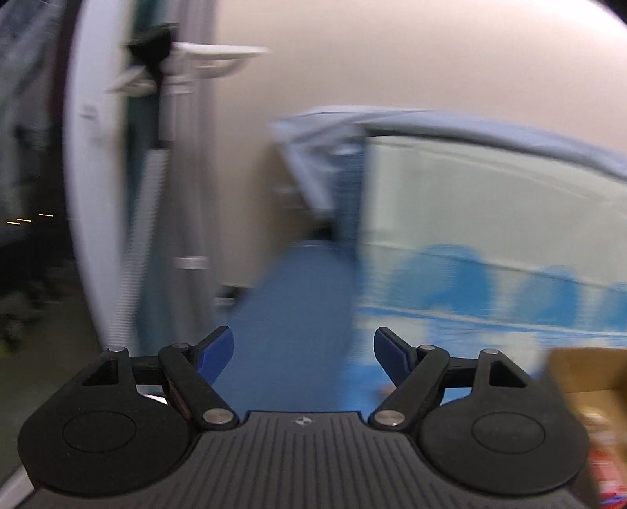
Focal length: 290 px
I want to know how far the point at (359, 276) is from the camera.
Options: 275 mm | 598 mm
598 mm
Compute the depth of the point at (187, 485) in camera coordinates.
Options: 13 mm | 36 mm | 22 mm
36 mm
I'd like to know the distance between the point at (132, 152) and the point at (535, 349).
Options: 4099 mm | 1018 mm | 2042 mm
1018 mm
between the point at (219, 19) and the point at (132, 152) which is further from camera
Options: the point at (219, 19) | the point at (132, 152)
the point at (219, 19)
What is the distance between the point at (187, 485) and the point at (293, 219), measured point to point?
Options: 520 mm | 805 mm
805 mm
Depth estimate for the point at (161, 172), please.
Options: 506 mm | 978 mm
506 mm
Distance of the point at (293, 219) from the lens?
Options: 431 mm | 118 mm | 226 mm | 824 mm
824 mm
